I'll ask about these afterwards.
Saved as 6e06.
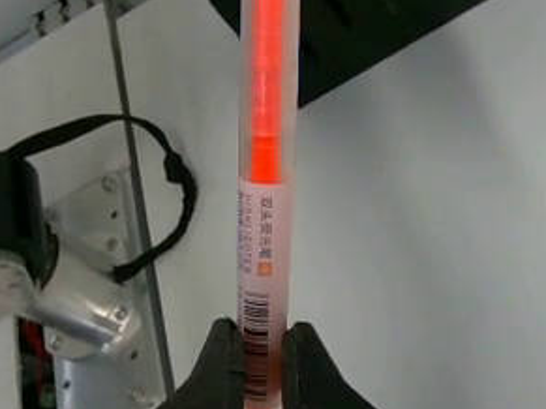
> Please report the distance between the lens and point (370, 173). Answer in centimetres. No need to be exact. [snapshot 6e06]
50 centimetres
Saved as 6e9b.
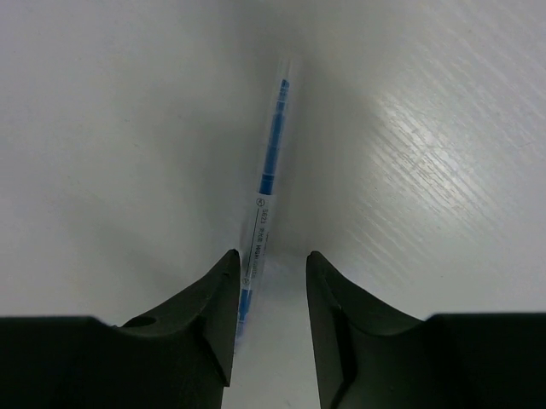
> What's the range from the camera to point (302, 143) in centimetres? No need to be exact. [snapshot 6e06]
53 centimetres
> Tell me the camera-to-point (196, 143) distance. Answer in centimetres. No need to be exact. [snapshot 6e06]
58 centimetres
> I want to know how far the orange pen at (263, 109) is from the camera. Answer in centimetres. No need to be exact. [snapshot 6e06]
12 centimetres
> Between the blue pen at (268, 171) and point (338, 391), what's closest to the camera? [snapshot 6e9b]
Point (338, 391)
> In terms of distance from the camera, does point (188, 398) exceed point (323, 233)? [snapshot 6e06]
No
